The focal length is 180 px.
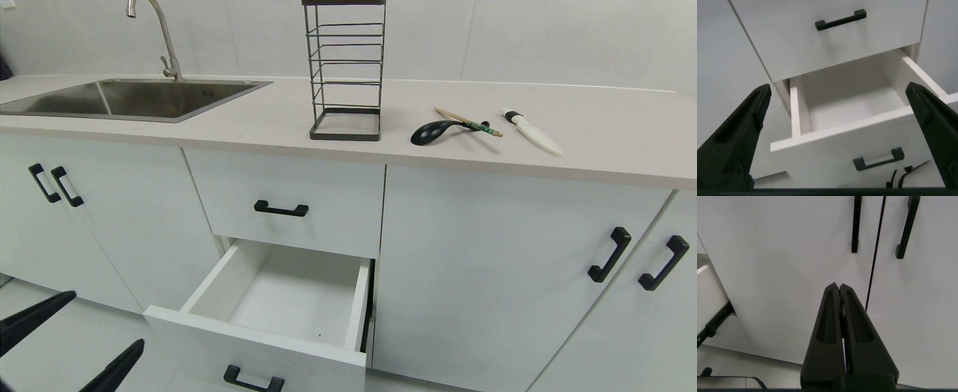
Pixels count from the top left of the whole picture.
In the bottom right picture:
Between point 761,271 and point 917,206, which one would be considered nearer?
point 917,206

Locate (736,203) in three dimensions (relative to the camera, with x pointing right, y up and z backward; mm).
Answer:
(-171, 168, -328)

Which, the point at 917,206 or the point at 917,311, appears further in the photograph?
the point at 917,311

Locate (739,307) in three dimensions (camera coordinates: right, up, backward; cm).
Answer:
(-26.7, -4.2, -52.9)

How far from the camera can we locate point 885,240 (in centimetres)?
32.1

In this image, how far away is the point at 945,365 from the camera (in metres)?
0.502

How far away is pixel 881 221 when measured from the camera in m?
0.304

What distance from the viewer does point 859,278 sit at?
0.380 metres

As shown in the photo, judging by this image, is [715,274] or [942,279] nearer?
[942,279]

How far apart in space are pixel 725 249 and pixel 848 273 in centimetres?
28.4

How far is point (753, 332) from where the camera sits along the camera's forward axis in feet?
1.963

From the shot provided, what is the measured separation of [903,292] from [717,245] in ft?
1.400

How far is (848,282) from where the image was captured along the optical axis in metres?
0.392

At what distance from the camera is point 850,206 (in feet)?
0.966

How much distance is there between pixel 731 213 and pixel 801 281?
194 mm

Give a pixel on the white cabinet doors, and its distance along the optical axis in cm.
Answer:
(789, 267), 39.5 cm

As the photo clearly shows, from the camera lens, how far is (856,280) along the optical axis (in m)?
0.386

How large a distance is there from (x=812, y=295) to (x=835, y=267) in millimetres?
100
